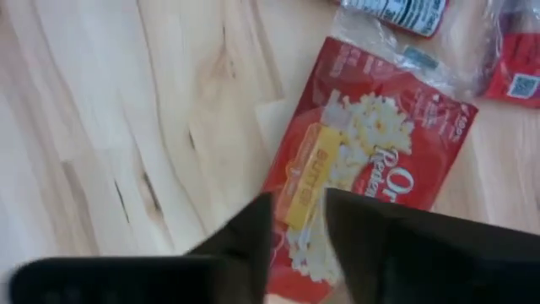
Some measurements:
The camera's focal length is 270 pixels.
jaw tips to the red butter popcorn bag at (380, 127) forward along the gripper's pointing direction: 70 mm.
end effector tip to the nutrition label distance: 161 mm.
Tool tip up/down in camera frame to the red butter popcorn bag at (380, 127): Up.
